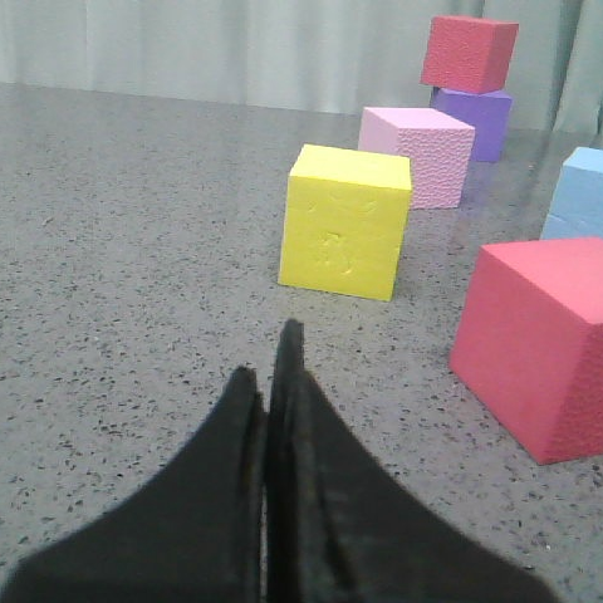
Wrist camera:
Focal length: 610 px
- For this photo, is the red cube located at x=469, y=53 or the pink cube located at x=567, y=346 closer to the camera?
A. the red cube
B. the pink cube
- B.
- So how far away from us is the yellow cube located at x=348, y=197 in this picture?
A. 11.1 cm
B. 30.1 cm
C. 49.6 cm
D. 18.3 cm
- B.
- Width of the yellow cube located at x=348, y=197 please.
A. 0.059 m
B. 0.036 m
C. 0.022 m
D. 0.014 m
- A.
